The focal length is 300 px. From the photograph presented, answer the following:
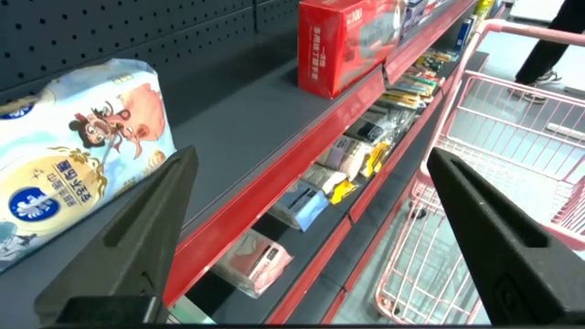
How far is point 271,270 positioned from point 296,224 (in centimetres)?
14.4

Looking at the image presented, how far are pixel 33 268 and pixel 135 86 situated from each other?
18.5 cm

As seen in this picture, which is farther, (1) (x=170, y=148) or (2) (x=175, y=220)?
(1) (x=170, y=148)

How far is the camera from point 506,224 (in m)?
0.090

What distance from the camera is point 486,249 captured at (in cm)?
9.1

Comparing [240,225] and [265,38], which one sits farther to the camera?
[265,38]

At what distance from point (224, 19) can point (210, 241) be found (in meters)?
0.508

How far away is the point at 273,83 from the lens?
48.7cm

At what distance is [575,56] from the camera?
2619 mm

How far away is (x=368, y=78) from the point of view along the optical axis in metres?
0.496

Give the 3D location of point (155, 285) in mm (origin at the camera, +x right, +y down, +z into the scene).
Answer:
(-41, 35, 91)

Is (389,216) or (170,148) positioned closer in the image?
(170,148)

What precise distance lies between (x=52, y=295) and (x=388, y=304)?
3.796 feet

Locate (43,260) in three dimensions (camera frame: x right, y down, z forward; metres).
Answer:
(-0.222, 0.083, 0.270)

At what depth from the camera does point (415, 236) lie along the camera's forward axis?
53.13 inches

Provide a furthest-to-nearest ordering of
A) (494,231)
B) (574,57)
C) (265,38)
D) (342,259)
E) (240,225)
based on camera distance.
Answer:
(574,57) > (342,259) > (265,38) > (240,225) > (494,231)

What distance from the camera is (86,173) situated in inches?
10.42

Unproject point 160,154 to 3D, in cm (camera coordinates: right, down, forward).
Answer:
(-13.7, -1.5, 31.8)

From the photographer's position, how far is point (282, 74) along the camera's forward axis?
51.4 centimetres

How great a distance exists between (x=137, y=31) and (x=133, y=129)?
0.302 meters

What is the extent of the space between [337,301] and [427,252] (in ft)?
1.608

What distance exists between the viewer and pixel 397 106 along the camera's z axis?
1.127 meters

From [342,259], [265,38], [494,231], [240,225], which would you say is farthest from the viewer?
[342,259]
